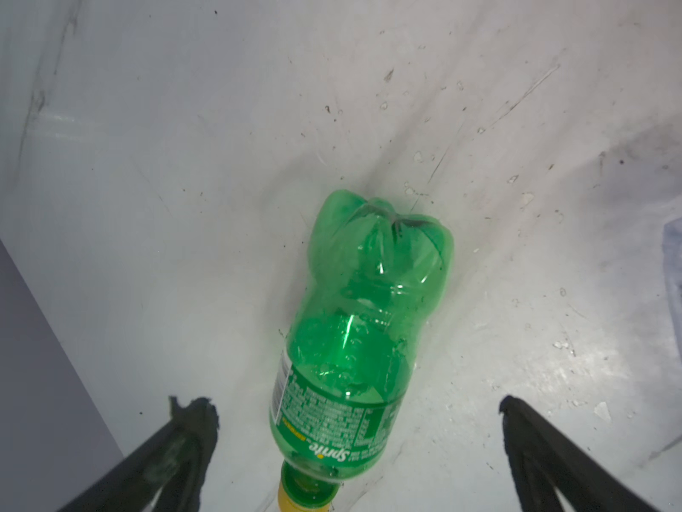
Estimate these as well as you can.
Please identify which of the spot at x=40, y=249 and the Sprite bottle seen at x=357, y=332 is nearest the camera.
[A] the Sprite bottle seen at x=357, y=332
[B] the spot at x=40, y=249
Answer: [A]
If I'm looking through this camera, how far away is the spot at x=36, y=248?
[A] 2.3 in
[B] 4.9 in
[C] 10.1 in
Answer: [C]
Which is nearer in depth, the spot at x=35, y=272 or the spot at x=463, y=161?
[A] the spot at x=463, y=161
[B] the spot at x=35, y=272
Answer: [A]
